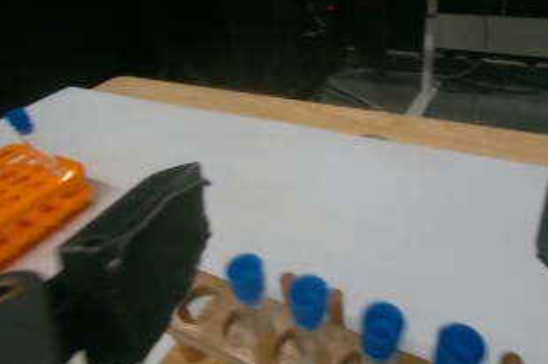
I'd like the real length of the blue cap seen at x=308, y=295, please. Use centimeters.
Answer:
2.0 centimeters.
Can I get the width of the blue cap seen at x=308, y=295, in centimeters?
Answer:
1.4 centimeters.
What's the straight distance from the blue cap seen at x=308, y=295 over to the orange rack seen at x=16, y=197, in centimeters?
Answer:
34.1 centimeters.
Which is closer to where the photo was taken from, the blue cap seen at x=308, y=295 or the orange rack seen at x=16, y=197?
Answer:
The blue cap.
